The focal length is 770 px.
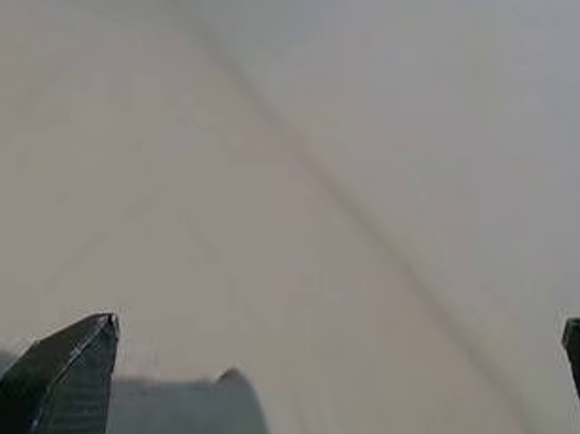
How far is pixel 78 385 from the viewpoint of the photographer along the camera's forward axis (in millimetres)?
94

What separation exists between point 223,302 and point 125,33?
13.37 inches

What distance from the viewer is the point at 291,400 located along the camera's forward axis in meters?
0.696

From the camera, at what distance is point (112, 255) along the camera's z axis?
626mm

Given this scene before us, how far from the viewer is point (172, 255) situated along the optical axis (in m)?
0.686

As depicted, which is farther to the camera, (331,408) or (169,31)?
(169,31)

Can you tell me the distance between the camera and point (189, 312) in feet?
2.155

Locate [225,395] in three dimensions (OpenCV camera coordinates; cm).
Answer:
(-4.4, 12.0, 51.2)

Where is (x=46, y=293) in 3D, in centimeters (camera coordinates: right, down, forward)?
(-17.8, 5.6, 55.3)

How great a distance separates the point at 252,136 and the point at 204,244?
216 mm

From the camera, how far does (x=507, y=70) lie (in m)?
0.902

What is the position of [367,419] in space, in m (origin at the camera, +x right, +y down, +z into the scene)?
(0.077, 0.205, 0.767)

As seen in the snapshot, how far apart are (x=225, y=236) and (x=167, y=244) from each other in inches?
3.48

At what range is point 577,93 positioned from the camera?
2.923 ft

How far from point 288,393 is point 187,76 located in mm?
391

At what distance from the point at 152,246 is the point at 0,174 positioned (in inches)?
5.67

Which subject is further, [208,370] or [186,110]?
[186,110]

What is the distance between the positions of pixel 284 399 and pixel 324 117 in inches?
16.60

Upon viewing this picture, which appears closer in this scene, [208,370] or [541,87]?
[208,370]

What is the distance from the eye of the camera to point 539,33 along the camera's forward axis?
0.883 m

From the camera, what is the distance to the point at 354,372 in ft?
2.605
